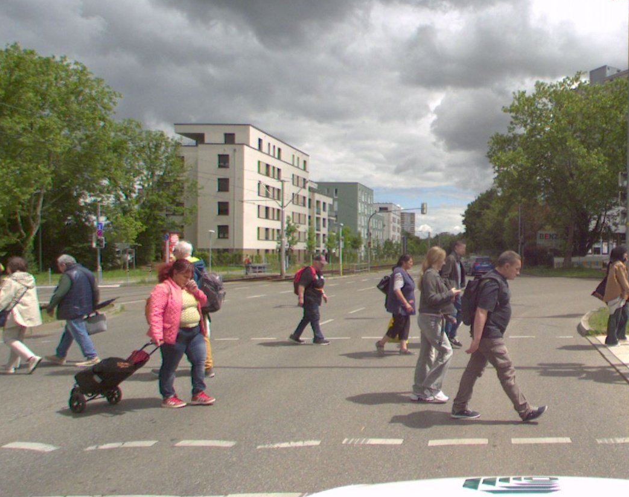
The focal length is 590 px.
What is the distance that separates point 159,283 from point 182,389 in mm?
1143

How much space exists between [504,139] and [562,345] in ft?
116

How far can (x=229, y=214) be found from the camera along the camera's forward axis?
78.5 m

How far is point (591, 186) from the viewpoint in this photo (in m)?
40.1

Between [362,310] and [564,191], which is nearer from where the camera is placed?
[362,310]

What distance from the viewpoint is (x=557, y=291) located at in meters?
21.9

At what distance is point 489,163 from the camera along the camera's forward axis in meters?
43.8

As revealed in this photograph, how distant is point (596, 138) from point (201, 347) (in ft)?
143

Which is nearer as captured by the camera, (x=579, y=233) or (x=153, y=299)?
(x=153, y=299)

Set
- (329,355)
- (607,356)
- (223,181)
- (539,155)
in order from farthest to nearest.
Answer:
1. (223,181)
2. (539,155)
3. (329,355)
4. (607,356)

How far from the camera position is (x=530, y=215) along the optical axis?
54074mm

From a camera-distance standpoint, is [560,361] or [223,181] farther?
[223,181]

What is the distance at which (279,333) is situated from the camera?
12.6m

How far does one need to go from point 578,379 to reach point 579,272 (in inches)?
1362

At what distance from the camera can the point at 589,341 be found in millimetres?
9201

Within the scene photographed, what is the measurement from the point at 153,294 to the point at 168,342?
50 centimetres

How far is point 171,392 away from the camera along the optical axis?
275 inches

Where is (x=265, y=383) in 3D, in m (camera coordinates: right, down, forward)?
(-0.49, 1.63, 7.65)

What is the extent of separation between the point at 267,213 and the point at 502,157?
50175mm

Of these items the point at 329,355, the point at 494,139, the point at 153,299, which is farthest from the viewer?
the point at 494,139

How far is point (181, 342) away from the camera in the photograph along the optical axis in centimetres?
692

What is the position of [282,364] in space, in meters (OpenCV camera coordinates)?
(-0.35, 1.65, 8.96)

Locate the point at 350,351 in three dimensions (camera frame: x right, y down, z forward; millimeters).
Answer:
(643, 1639, 9692)
